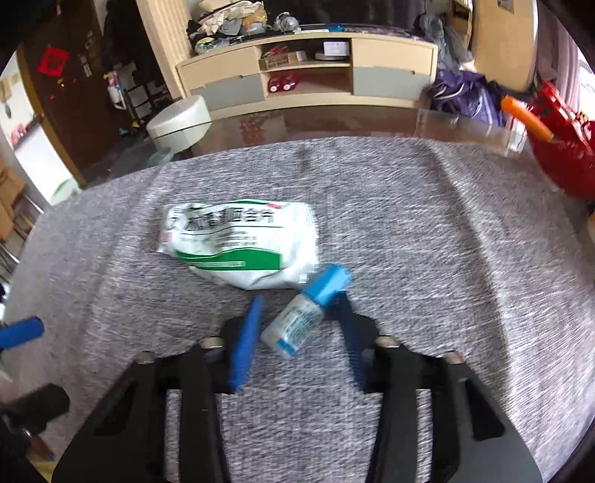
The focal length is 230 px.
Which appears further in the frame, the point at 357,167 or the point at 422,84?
the point at 422,84

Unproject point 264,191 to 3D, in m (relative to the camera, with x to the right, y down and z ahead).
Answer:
(-0.027, -0.045, 0.190)

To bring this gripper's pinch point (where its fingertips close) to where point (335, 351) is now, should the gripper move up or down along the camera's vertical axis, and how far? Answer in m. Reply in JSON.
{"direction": "down", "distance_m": 0.021}

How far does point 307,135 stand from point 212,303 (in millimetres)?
211

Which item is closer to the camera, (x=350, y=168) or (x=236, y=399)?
(x=236, y=399)

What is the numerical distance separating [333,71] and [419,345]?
1601 millimetres

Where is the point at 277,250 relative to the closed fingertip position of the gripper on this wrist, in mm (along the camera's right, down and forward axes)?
(-13, -33, 9)

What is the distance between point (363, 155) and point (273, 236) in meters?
0.13

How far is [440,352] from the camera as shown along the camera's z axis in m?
0.10

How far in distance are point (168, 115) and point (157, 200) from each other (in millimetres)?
1055

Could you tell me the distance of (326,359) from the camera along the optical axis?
110 millimetres

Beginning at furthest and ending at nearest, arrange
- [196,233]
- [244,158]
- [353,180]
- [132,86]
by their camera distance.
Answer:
[132,86] > [244,158] > [353,180] > [196,233]

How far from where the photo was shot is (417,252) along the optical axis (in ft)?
0.46

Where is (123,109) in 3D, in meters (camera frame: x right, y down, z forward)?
(-1.561, -1.214, 1.332)

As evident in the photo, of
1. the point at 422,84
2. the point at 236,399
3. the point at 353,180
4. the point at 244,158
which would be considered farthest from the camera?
the point at 422,84

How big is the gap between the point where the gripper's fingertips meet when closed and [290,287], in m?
0.01

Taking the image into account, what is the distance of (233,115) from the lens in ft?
4.04

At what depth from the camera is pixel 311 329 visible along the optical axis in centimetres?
11.1

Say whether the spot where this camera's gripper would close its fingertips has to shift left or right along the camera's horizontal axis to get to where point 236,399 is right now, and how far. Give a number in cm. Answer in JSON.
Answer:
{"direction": "left", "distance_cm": 3.4}

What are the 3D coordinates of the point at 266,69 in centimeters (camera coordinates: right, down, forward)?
(-17.5, -99.4, 101.5)

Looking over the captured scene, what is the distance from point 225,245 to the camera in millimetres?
141

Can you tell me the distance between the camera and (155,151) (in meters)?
0.30

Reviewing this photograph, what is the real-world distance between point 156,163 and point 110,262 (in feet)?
0.55

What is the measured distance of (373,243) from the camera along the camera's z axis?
0.484 ft

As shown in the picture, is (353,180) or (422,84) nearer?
(353,180)

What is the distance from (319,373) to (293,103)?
1.39 metres

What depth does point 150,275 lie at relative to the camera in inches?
6.08
